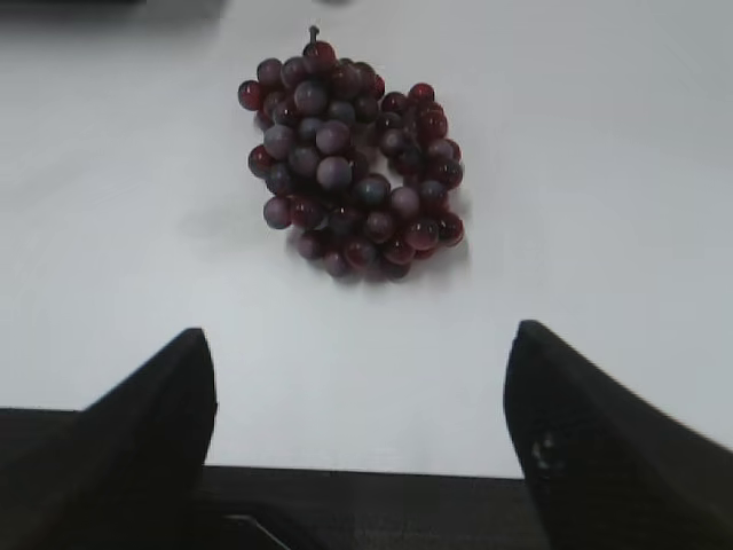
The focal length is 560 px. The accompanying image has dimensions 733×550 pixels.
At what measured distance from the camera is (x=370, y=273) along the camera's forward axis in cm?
32.6

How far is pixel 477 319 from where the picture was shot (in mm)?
317

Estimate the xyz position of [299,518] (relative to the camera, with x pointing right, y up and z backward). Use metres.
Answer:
(-0.034, -0.131, -0.281)

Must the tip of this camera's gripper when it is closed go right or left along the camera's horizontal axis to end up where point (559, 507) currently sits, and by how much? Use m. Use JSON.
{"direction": "right", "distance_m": 0.034}

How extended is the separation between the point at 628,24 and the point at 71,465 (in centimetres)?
42.3

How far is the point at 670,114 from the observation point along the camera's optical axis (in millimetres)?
362

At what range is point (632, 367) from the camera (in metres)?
0.31

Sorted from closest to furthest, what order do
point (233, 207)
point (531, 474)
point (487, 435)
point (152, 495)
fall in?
point (152, 495) → point (531, 474) → point (487, 435) → point (233, 207)

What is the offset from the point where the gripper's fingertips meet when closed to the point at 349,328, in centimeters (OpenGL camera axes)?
(-1.0, -1.6, -19.5)

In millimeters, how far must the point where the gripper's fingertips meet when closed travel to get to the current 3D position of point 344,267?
188

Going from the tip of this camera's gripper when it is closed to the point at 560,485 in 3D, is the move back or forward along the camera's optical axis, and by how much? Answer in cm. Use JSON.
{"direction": "back", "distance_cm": 2.3}

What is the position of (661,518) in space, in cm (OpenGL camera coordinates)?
(3.5, -3.2, -6.8)

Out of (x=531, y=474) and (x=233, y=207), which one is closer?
(x=531, y=474)

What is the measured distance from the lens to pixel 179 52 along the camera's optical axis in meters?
0.38

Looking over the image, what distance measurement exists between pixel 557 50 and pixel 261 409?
297 millimetres

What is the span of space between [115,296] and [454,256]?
197 millimetres

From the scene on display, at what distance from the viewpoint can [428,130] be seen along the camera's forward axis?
1.075 ft

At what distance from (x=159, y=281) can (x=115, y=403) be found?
0.25 metres

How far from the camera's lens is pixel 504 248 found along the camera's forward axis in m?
0.33

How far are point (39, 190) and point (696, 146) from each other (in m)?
0.41

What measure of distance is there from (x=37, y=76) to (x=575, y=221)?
35.9 cm

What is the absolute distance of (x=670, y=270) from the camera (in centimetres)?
32.6

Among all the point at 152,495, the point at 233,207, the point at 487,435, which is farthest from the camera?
the point at 233,207

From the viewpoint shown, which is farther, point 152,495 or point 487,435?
point 487,435

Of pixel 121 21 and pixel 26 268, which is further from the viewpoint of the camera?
pixel 121 21

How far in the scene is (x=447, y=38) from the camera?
1.261 ft

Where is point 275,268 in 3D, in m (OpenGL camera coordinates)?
(-0.055, -0.009, -0.329)
